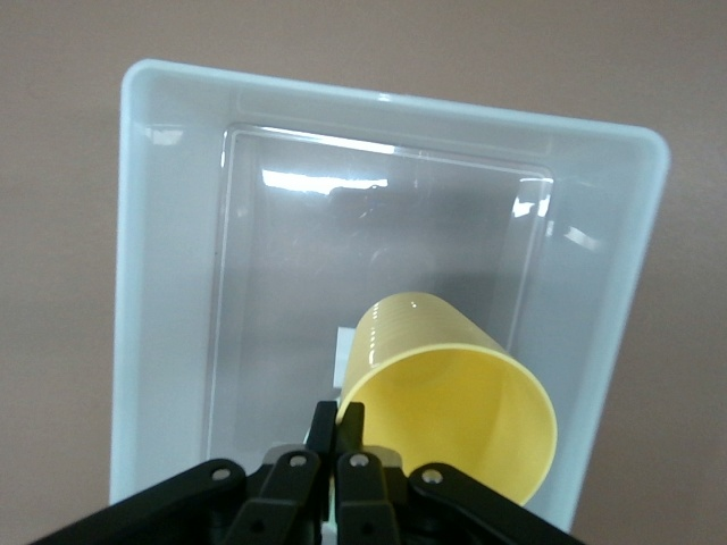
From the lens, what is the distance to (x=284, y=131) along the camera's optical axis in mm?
295

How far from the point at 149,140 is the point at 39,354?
0.225 m

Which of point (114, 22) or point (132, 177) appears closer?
point (132, 177)

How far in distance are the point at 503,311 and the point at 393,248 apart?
0.297 ft

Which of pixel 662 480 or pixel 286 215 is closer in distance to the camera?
pixel 286 215

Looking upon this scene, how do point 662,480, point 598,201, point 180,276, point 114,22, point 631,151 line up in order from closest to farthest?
point 631,151 < point 598,201 < point 180,276 < point 114,22 < point 662,480

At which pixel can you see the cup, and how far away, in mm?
[456,402], 221 mm

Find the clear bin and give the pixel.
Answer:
[170, 227]

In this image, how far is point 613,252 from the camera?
21.3cm

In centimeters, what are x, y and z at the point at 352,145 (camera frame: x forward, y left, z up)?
(29.6, 1.0, 8.9)

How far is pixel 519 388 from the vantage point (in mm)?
173

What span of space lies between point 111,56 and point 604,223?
32.5 cm

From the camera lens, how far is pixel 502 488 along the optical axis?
0.545 ft

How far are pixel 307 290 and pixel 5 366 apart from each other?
245 millimetres

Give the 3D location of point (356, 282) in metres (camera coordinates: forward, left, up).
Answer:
(0.313, 0.008, -0.003)

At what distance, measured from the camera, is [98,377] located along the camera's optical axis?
0.335m

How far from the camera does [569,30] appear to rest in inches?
10.93

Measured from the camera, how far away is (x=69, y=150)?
306 mm

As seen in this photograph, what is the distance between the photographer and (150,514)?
3.70 inches
